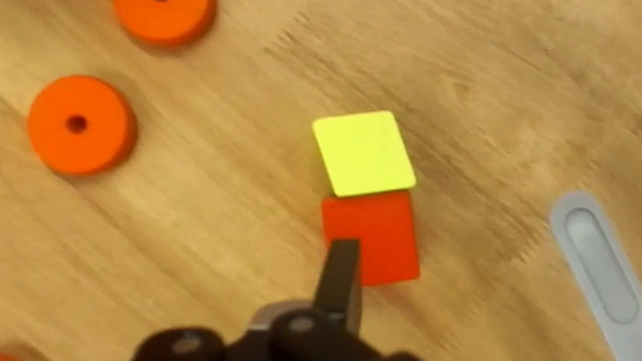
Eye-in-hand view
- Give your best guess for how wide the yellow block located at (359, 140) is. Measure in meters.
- Probably around 0.029 m.
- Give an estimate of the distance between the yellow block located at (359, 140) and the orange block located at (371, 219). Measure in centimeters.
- My estimate is 2.8 cm.
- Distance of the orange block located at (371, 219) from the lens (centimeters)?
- Somewhere near 22.9 cm.
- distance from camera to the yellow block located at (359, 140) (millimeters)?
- Looks like 224 mm.
